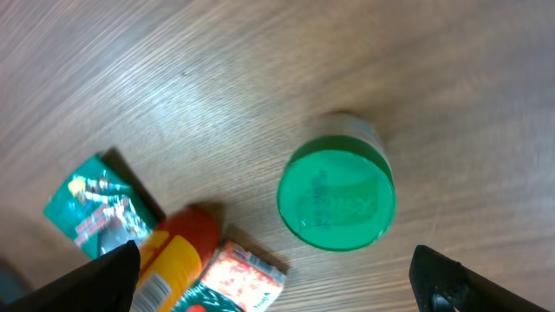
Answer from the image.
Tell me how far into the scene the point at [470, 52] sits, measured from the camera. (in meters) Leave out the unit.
0.185
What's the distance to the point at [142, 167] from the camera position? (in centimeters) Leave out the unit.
29.1
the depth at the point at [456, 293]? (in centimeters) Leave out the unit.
7.2
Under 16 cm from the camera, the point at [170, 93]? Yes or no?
no
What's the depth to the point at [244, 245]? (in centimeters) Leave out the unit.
29.5
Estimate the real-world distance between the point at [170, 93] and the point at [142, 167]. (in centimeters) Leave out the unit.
9.0
